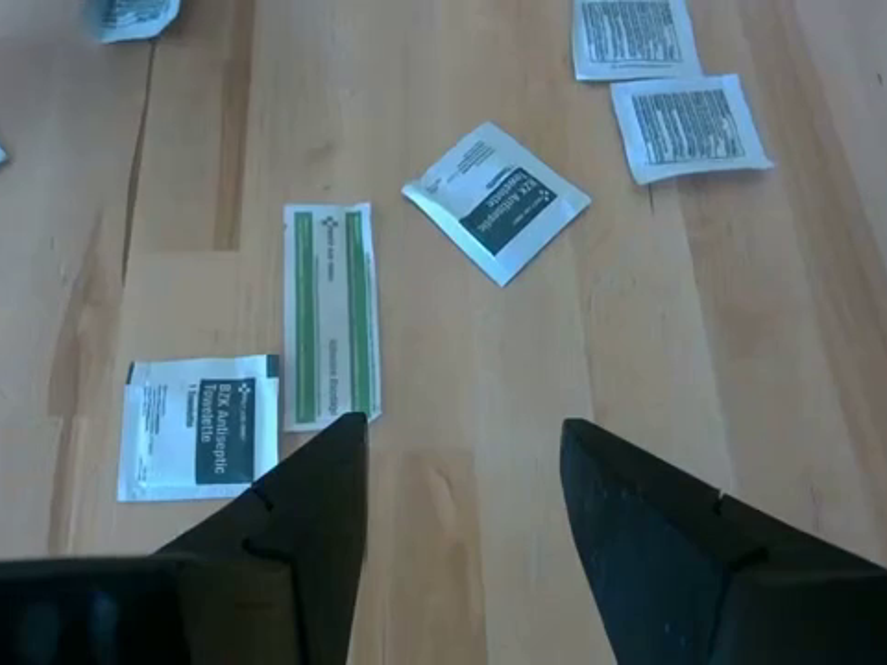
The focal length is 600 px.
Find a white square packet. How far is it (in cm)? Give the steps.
Position in the image: (631, 34)
Edges: (573, 40), (693, 40)
Apparent span = 693 − 573 = 120 px
Real span ≈ 5.4 cm
Distance from the camera = focal length × real span ÷ apparent span = 600 × 5.4 ÷ 120 = 27.0 cm
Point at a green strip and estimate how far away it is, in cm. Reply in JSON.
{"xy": [303, 222], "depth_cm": 23.6}
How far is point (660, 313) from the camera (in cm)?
22.5
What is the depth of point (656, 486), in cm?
7.8
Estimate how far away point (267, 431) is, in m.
0.21
